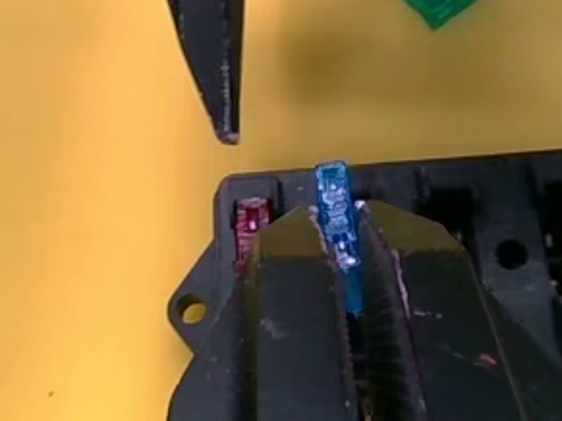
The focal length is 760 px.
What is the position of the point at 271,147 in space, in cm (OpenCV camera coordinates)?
(-0.2, -1.3, 15.6)

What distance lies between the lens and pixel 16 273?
14.7cm

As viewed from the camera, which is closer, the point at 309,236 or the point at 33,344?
the point at 309,236

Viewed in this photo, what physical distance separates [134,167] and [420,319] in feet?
0.316

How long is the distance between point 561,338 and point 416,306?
0.050m

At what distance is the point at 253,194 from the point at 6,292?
53 millimetres

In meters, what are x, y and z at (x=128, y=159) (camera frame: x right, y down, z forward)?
(-0.032, -0.011, 0.156)

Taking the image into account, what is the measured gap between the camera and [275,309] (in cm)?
7.2

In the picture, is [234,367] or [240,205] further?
[240,205]

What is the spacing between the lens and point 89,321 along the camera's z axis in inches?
5.61

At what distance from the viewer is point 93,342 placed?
141mm

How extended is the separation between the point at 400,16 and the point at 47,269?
9.3 cm

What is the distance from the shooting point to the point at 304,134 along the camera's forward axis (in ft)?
0.516

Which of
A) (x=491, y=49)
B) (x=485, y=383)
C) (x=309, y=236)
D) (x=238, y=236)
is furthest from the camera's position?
(x=491, y=49)

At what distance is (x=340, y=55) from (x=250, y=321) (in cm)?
10.4

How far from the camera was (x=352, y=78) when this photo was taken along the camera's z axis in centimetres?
16.3

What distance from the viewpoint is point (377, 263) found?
82 millimetres

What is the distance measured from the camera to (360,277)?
9.2 cm

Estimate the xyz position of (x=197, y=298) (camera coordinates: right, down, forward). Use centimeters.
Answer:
(-1.6, 1.6, 14.0)

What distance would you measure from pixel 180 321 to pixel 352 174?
4.1 cm

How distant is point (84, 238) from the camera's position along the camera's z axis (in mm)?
149

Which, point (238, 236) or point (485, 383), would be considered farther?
point (238, 236)

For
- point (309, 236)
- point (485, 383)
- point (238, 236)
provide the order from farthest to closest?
point (238, 236) > point (309, 236) > point (485, 383)
